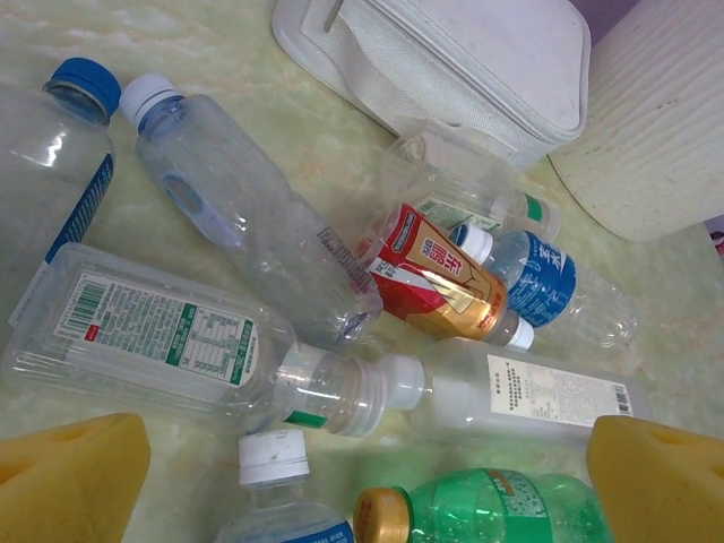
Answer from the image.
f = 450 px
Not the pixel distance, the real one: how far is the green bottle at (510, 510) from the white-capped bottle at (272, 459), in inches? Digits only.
4.9

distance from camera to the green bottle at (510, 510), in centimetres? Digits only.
22.2

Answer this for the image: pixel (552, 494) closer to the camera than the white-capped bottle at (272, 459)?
no

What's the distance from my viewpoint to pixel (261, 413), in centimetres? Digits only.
19.3

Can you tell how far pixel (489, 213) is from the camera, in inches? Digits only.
13.0

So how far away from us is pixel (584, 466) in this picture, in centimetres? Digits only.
33.7

